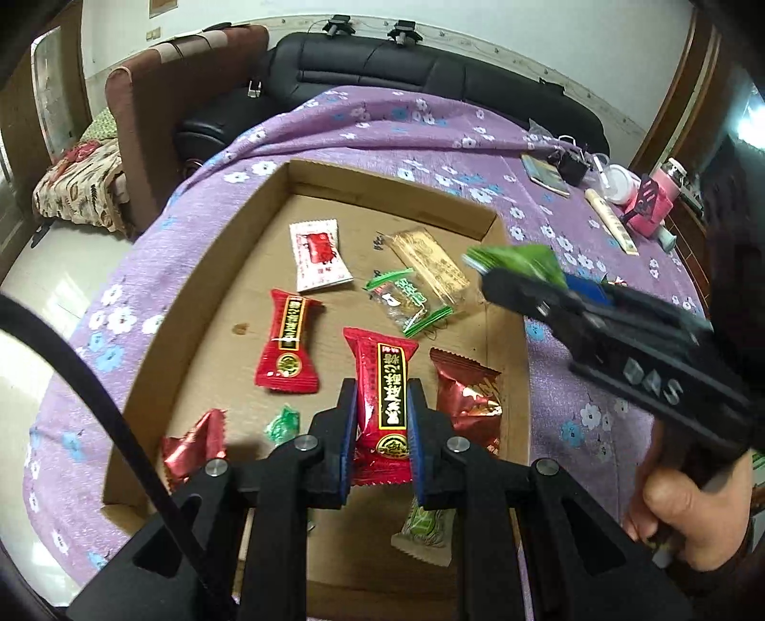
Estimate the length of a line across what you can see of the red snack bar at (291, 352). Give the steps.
Physical size: about 5.6 cm
Endpoints: (284, 392), (303, 297)
Apparent size = sqrt((303 - 284)^2 + (392 - 297)^2) = 97 px
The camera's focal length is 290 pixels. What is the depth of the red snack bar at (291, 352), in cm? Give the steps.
Depth = focal length * physical size / apparent size = 290 * 5.6 / 97 = 16.7 cm
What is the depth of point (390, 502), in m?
0.134
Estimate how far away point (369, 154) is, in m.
0.311
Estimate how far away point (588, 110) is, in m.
0.968
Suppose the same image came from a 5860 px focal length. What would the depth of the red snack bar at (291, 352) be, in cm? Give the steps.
Depth = focal length * physical size / apparent size = 5860 * 5.6 / 97 = 338.3 cm
